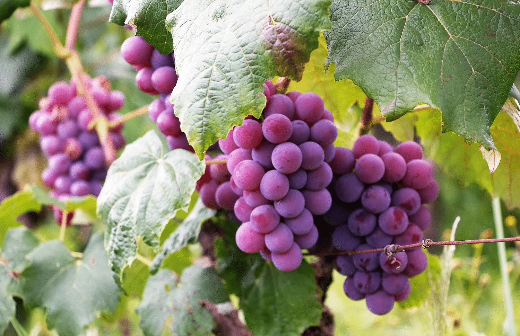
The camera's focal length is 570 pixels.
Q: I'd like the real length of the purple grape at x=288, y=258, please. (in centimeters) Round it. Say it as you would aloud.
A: two centimetres
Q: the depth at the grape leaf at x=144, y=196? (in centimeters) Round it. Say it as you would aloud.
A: thirty-eight centimetres
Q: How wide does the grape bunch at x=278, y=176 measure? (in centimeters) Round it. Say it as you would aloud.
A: seven centimetres
